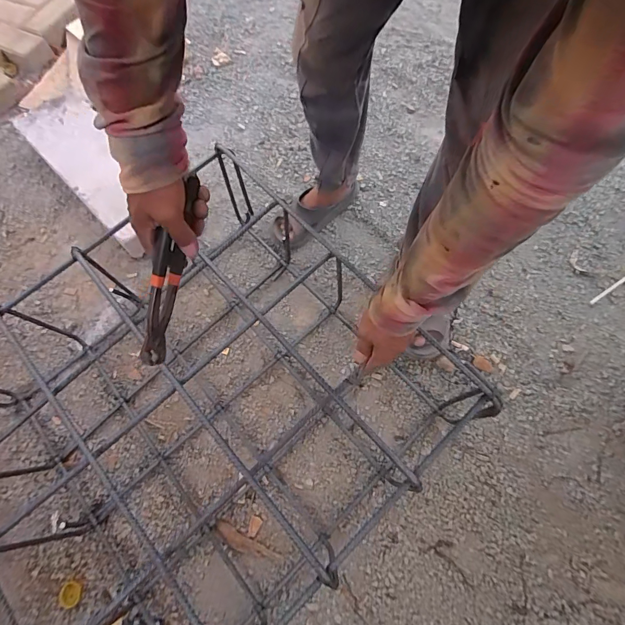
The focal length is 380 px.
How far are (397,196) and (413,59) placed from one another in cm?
48.5

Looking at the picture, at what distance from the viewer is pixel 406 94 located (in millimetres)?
1083

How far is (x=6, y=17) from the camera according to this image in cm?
118.2

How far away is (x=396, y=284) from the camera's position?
451mm

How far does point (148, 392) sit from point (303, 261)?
46.3cm

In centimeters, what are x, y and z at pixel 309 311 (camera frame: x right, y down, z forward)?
(-0.7, -0.2, 87.9)

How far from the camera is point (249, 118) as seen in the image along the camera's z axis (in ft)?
3.590

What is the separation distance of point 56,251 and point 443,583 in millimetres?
1115

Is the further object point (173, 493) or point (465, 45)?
point (173, 493)

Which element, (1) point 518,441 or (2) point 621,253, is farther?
(2) point 621,253

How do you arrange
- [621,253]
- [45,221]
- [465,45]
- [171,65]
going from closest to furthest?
[171,65], [465,45], [621,253], [45,221]

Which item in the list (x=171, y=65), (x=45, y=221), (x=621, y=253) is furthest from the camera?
(x=45, y=221)

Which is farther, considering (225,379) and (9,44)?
(9,44)

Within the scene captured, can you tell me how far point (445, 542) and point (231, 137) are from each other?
1107 millimetres

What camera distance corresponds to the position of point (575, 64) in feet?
0.696

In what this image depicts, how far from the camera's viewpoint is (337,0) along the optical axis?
51.2 cm

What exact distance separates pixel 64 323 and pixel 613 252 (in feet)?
4.185

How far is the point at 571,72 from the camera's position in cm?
21.6

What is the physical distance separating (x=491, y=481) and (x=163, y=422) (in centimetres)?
67.1

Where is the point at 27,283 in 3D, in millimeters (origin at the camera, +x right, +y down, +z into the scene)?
(-690, -70, 912)

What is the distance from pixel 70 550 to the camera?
708 mm

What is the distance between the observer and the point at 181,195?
37.8 centimetres

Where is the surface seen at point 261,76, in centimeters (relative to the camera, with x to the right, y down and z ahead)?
(-15.5, -71.7, 114.3)
